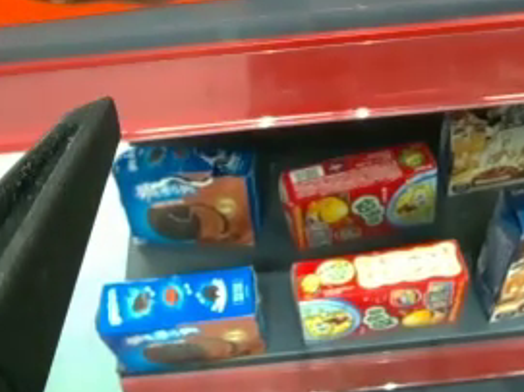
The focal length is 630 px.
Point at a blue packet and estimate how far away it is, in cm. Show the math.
Pixel: (178, 319)
Edge pixels: (99, 331), (259, 311)
Span in the image = √((259 − 99)² + (331 − 311)²) = 161 px
Physical span ≈ 13.4 cm
Distance from the camera = focal length × physical span ÷ span in the image = 630 × 13.4 ÷ 161 = 52.4 cm
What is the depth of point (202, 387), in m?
0.59
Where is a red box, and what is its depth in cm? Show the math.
Pixel: (383, 290)
Edge pixels: (298, 303), (467, 279)
Span in the image = √((467 − 298)² + (303 − 279)²) = 171 px
Physical span ≈ 14.7 cm
Distance from the camera = focal length × physical span ÷ span in the image = 630 × 14.7 ÷ 171 = 54.2 cm
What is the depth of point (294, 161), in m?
0.67
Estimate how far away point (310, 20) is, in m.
0.27
